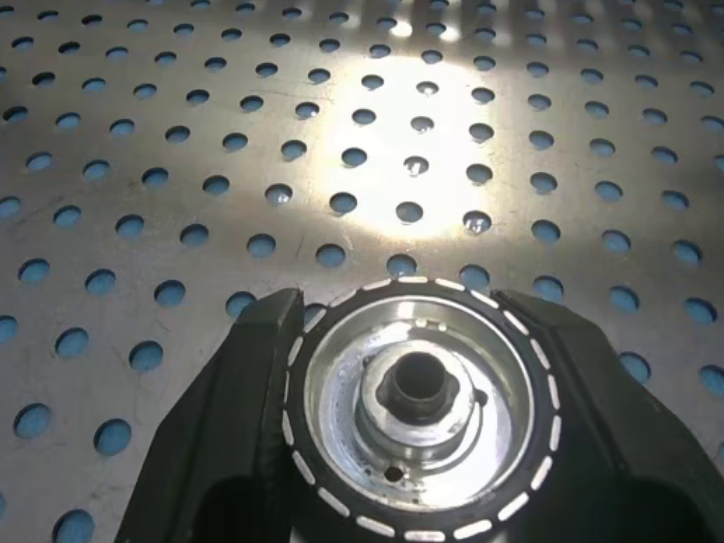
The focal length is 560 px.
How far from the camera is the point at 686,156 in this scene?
0.156 metres

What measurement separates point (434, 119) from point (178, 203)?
0.251ft

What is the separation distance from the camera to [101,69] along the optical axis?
17.1 cm

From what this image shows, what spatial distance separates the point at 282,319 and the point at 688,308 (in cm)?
9.3

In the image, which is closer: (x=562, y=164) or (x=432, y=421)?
(x=432, y=421)

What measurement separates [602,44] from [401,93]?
7.7cm

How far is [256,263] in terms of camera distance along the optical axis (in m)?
0.128

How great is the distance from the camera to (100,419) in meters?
0.104

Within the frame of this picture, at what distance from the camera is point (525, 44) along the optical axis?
0.186 m

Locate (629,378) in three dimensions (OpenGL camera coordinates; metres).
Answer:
(0.037, -0.015, -0.078)

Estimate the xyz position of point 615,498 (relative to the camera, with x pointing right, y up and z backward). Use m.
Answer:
(0.030, -0.027, -0.066)

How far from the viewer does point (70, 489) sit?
97 mm

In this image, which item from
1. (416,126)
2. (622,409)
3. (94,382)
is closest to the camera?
(622,409)

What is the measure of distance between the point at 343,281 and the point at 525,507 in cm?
6.1

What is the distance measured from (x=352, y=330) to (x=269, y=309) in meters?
0.018

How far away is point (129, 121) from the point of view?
6.17 inches

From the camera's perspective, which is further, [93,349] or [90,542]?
[93,349]

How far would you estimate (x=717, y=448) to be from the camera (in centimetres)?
10.7

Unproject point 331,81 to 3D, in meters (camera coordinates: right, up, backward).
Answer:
(-0.009, 0.059, -0.170)

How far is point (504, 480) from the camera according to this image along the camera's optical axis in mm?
76

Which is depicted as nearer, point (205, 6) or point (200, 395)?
point (200, 395)

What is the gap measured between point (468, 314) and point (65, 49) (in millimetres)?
171

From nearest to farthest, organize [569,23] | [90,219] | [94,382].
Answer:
[94,382] < [90,219] < [569,23]
